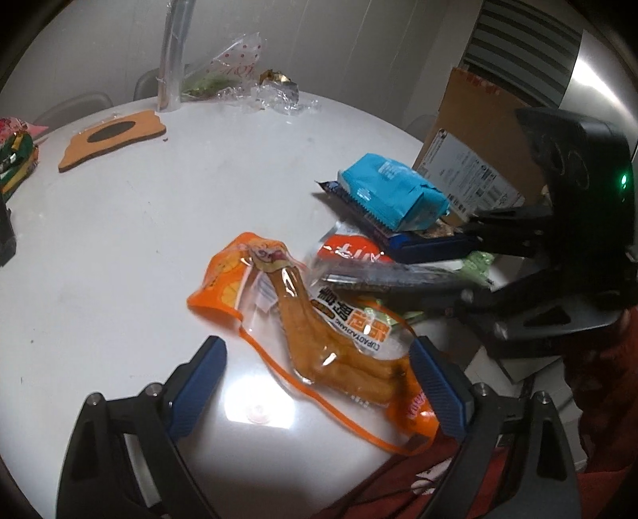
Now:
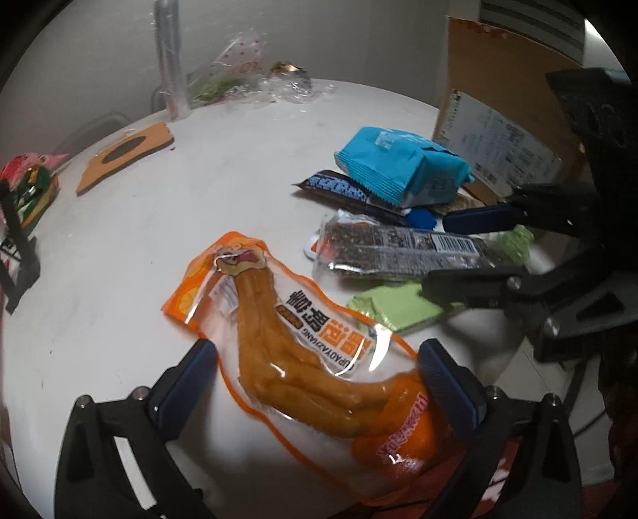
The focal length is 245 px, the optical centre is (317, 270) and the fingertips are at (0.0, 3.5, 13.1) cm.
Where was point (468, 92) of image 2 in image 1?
[453, 133]
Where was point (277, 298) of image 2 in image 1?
[307, 293]
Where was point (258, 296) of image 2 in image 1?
[297, 291]
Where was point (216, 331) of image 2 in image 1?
[252, 322]
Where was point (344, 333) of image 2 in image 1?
[368, 321]
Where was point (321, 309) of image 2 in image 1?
[345, 302]
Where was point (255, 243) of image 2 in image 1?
[277, 244]
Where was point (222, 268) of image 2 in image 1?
[258, 265]
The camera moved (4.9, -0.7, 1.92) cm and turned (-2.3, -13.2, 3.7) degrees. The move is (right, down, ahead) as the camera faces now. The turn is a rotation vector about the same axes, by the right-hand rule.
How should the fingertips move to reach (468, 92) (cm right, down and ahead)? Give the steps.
Match in image 1: (453, 133)
Lens distortion: too large to triangulate
Depth ≈ 15.2 cm
Right of the camera ≈ 14.4 cm
Down from the camera ≈ -16.8 cm
Offset = (right, down, depth) − fingertips = (14.4, -16.8, 15.2) − (0.0, 3.5, 13.1) = (14.4, -20.3, 2.1) cm
If I closed now, would that point be between the fingertips? no
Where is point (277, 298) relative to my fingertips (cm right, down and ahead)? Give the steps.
Match in image 1: (307, 293)
Lens distortion: small
With the camera's turn undone = (307, 293) rotated by (2.3, 13.2, -3.7) degrees = (365, 282)
Parallax in x = 365 − 277 = 88 px
Pixels from centre = 365 − 317 = 48 px
Depth = (focal length × move right − pixels from centre × move ahead) / parallax = (245 × 4.9 − 48 × 1.92) / 88 = (1200.5 − 92.16) / 88 = 1108.34 / 88 = 12.6 cm
Right of the camera = (x − centre x) × depth / focal length = (277 − 317) × 12.6 / 245 = -2.1 cm
Down from the camera = (y − centre y) × depth / focal length = (298 − 270) × 12.6 / 245 = 1.4 cm
Offset = (right, down, depth) − fingertips = (-2.1, 1.4, 12.6) − (0.0, 3.5, 13.1) = (-2.1, -2.1, -0.5) cm
If I closed now, would that point be between the fingertips? no
